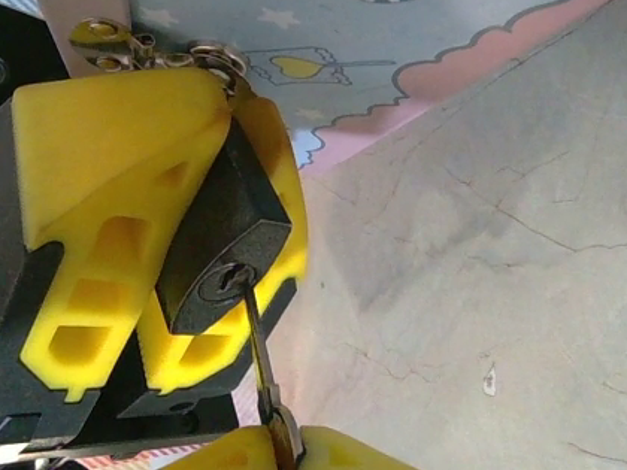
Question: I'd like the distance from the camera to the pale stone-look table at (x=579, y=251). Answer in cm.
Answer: 14.3 centimetres

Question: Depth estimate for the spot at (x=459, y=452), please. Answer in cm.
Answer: 19.9 centimetres

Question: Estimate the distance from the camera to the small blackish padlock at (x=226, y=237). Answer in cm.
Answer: 9.7 centimetres

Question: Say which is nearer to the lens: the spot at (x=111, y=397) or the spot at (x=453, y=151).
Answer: the spot at (x=111, y=397)

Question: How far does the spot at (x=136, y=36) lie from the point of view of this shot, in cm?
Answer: 11.3 centimetres

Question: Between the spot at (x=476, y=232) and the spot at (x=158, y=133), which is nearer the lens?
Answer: the spot at (x=158, y=133)

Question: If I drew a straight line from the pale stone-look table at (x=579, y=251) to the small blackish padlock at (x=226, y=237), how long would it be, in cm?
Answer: 9.0 centimetres

